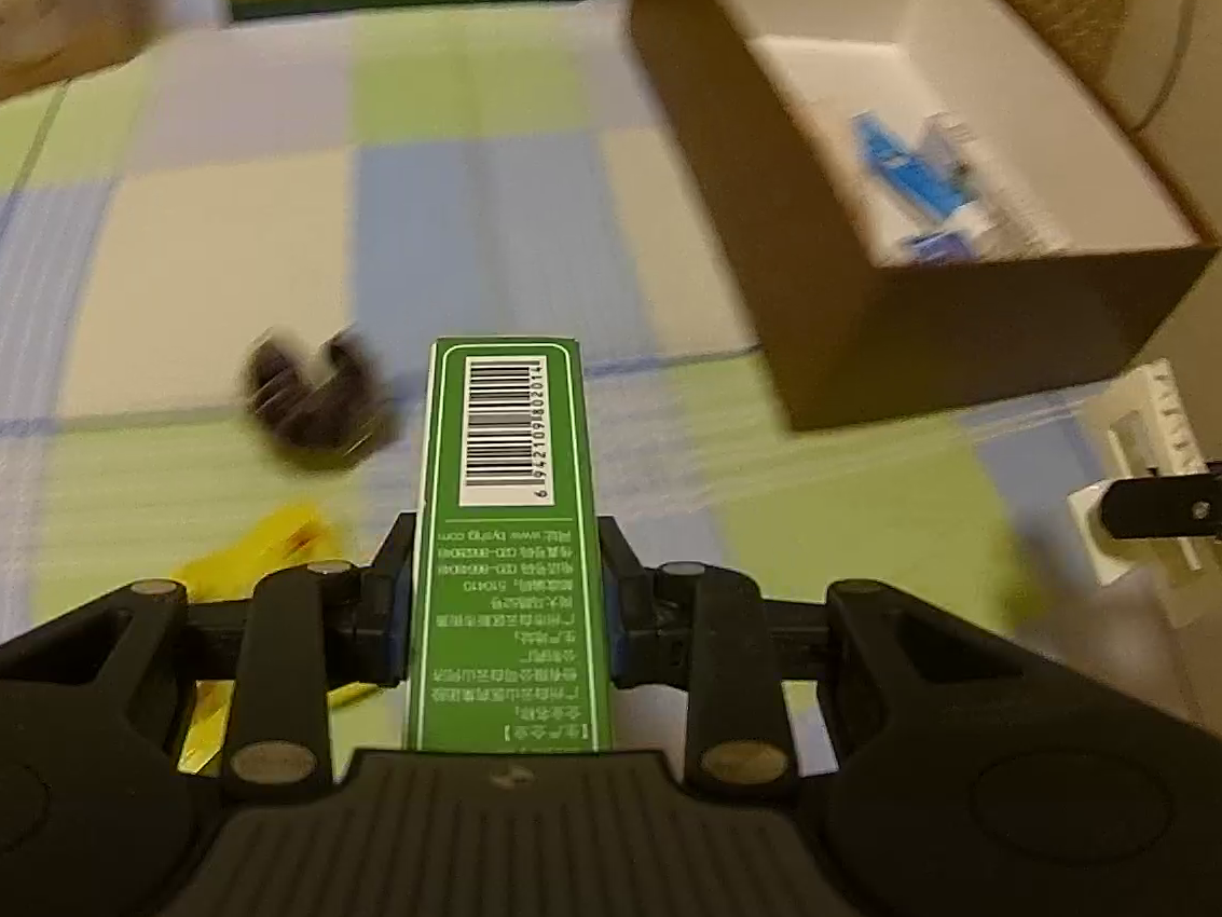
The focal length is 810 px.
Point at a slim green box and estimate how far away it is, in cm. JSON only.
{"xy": [510, 654], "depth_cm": 10.7}
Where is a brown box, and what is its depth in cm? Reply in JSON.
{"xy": [834, 309], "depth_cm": 30.6}
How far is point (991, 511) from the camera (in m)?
0.332
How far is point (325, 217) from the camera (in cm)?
42.4
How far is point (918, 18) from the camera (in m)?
0.546
